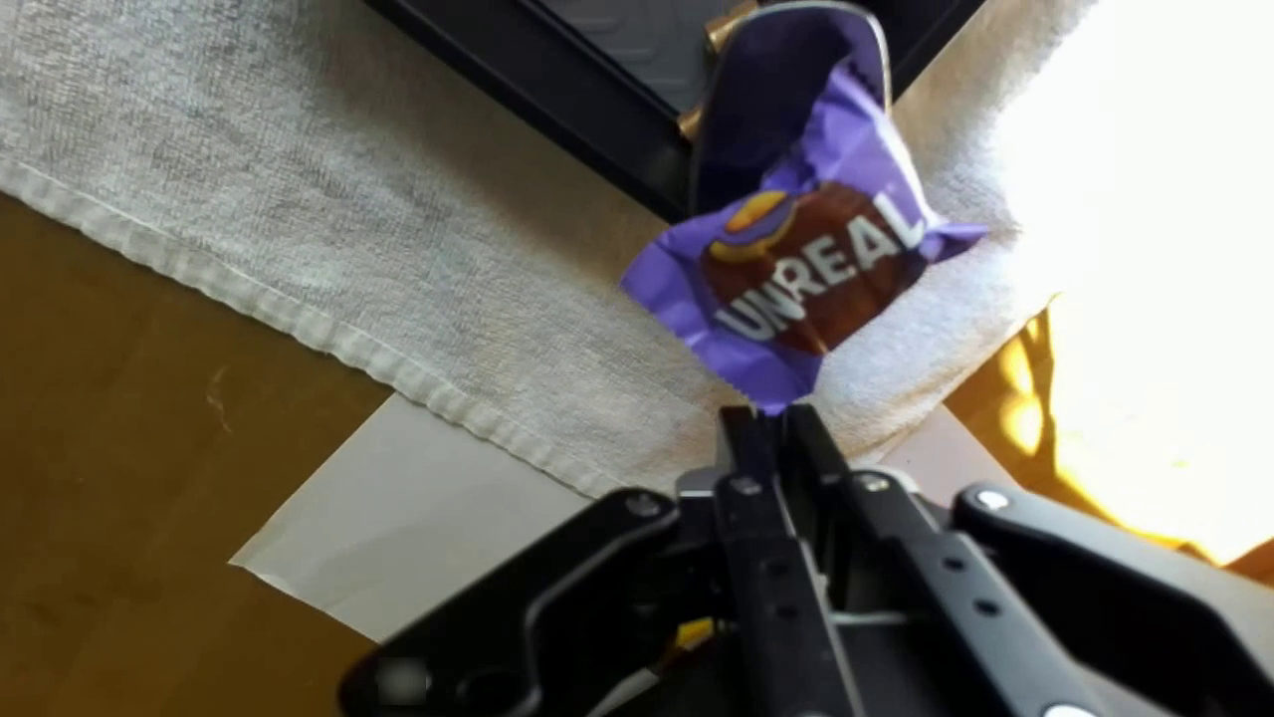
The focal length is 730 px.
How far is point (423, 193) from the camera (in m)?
0.241
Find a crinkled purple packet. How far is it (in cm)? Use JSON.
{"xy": [771, 275], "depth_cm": 13.6}
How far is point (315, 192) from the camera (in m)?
0.244
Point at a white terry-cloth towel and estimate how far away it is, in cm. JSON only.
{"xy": [259, 145], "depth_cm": 23.4}
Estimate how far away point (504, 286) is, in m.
0.259
